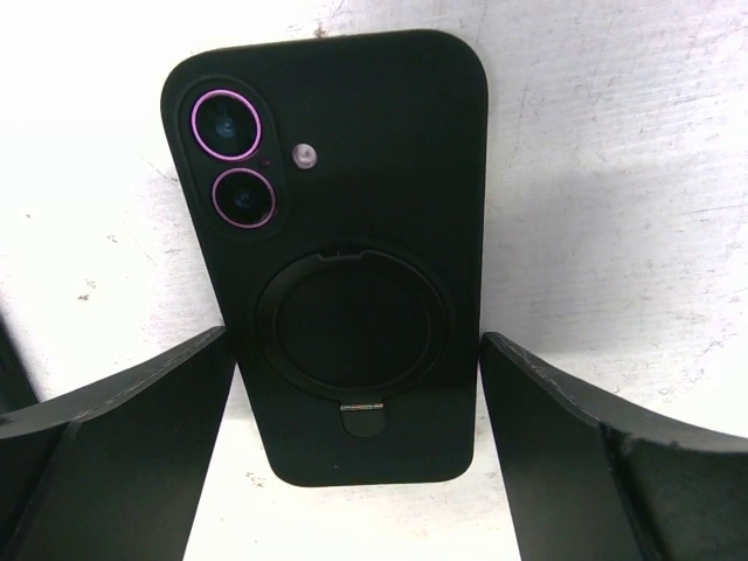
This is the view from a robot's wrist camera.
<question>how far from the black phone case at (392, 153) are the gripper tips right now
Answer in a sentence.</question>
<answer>Right now, the black phone case at (392, 153) is 2.5 inches from the gripper tips.</answer>
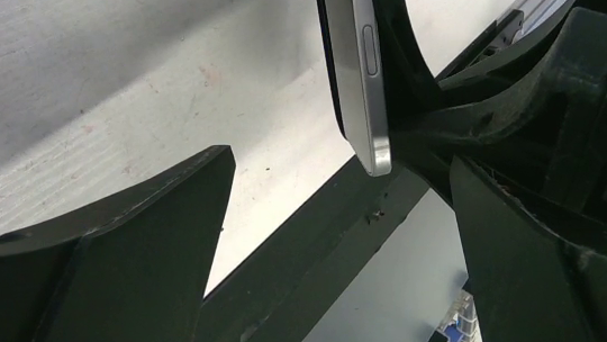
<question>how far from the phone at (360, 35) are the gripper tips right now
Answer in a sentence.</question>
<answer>Right now, the phone at (360, 35) is 1.8 inches from the gripper tips.</answer>
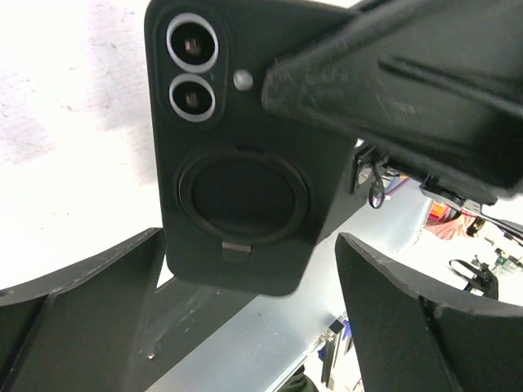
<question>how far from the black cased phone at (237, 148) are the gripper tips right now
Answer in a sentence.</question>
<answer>Right now, the black cased phone at (237, 148) is 1.9 inches from the gripper tips.</answer>
